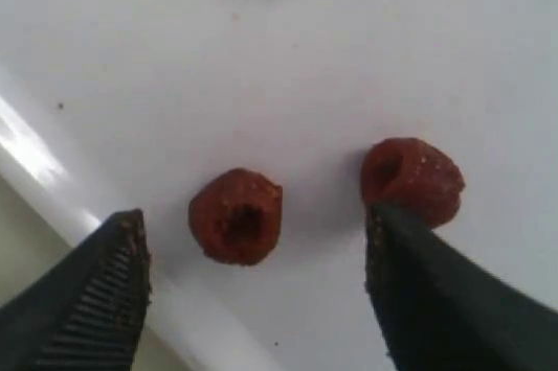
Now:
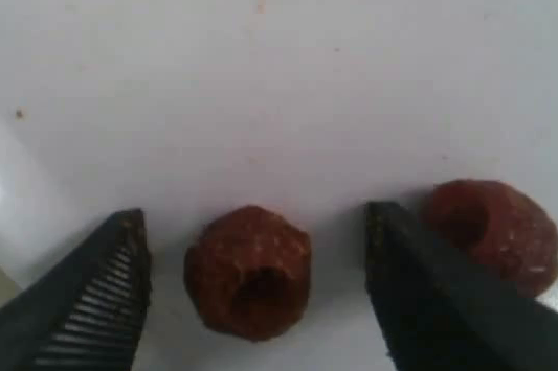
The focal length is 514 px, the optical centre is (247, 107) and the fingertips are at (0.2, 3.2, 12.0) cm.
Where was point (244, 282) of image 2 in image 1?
[231, 215]
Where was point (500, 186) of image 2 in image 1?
[416, 141]
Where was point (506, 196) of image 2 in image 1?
[416, 147]
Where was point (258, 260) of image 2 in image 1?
[241, 198]
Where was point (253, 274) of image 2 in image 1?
[238, 208]
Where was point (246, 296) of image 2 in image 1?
[235, 233]
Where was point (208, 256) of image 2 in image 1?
[205, 200]
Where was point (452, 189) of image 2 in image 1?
[383, 146]
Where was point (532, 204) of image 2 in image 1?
[439, 153]
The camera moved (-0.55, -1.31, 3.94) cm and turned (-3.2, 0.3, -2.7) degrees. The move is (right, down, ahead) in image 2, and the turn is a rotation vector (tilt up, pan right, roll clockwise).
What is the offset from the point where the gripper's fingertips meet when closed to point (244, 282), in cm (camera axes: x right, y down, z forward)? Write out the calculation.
Same point in image 1: (231, 215)
Lens distortion: small
Corrected for the turn = (231, 215) rotated by (3.2, -0.3, 2.7) degrees = (224, 184)
Disparity in y = 184 − 282 = -98 px
Pixels from centre = 184 − 107 = 77 px
Depth = (focal length × move down − pixels from centre × move ahead) ÷ disparity = (514 × (-1.31) − 77 × 3.94) ÷ (-98) = (-673.34 − 303.38) ÷ (-98) = -976.72 ÷ (-98) = 10.0 cm
Right of the camera = (x − centre x) × depth ÷ focal length = (244 − 247) × 10.0 ÷ 514 = -0.1 cm
Down from the camera = (y − centre y) × depth ÷ focal length = (282 − 107) × 10.0 ÷ 514 = 3.4 cm
From the fingertips = (right, down, depth) − fingertips = (-0.1, 3.4, 10.0) − (0.2, 3.2, 12.0) = (-0.3, 0.2, -2.0) cm
If I closed now, would that point be between the fingertips? yes
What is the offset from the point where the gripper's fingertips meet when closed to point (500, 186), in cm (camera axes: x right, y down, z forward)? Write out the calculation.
Same point in image 1: (416, 141)
Lens distortion: small
Corrected for the turn = (416, 141) rotated by (3.2, -0.3, 2.7) degrees = (411, 120)
Disparity in x = 411 − 500 = -89 px
Pixels from centre = 411 − 247 = 164 px
Depth = (focal length × move right − pixels from centre × move ahead) ÷ disparity = (514 × (-0.55) − 164 × 3.94) ÷ (-89) = (-282.7 − 646.16) ÷ (-89) = -928.86 ÷ (-89) = 10.4 cm
Right of the camera = (x − centre x) × depth ÷ focal length = (500 − 247) × 10.4 ÷ 514 = 5.1 cm
Down from the camera = (y − centre y) × depth ÷ focal length = (186 − 107) × 10.4 ÷ 514 = 1.6 cm
From the fingertips = (right, down, depth) − fingertips = (5.1, 1.6, 10.4) − (0.2, 3.2, 12.0) = (4.9, -1.6, -1.6) cm
If I closed now, would that point be between the fingertips? no
